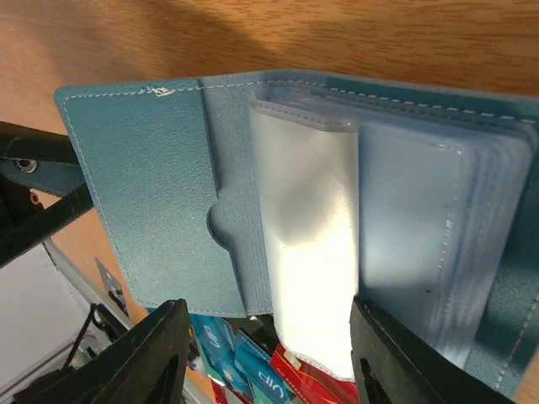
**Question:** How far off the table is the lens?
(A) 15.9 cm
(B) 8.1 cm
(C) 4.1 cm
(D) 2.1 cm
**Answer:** B

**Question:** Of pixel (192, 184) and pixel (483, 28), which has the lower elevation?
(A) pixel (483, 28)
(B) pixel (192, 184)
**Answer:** A

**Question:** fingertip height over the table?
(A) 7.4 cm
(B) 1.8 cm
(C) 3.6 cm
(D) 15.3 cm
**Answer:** C

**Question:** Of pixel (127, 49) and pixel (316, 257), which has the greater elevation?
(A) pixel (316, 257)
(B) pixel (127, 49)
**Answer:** A

